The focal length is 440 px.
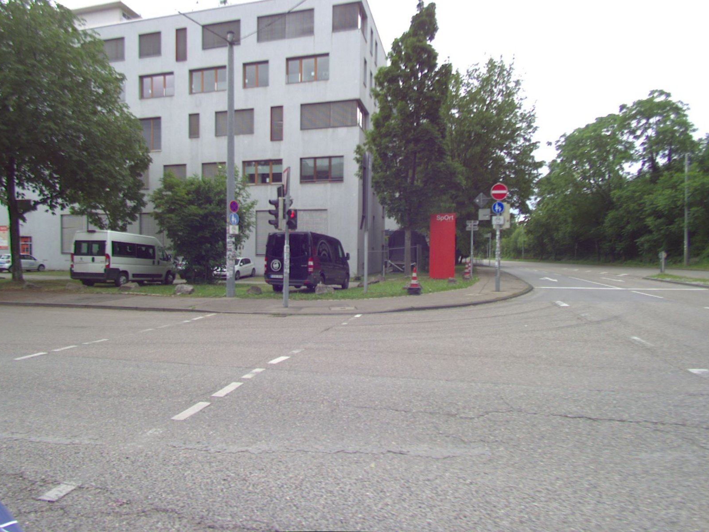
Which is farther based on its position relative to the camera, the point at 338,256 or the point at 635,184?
the point at 635,184

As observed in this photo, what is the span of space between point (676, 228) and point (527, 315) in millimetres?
39592

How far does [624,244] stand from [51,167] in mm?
56976

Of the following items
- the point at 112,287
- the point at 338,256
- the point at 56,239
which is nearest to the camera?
the point at 338,256

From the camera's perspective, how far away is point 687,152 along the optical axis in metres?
44.9

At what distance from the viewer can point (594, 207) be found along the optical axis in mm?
59531

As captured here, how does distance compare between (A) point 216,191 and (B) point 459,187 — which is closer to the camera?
(A) point 216,191

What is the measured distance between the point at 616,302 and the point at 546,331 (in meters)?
6.97

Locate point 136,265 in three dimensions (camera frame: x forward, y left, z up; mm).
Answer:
(19936, 10186, 15)

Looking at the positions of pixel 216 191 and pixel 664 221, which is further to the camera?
pixel 664 221

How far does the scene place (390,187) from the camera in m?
22.6

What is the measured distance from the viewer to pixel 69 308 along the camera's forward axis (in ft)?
45.4

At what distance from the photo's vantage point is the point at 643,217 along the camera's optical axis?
4650cm

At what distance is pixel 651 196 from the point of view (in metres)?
44.7

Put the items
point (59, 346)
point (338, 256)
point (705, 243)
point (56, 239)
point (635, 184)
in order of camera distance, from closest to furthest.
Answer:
point (59, 346)
point (338, 256)
point (56, 239)
point (705, 243)
point (635, 184)

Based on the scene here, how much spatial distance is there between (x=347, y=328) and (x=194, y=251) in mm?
12445

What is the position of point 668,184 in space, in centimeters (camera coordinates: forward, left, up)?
(4357, -2927, 741)

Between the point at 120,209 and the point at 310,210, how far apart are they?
14124 millimetres

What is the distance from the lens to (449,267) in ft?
78.3

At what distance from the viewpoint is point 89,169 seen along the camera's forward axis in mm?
18217

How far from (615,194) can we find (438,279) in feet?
115

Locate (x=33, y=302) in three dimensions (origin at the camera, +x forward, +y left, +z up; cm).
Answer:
(1518, 1162, -128)

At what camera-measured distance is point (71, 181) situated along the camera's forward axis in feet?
65.2
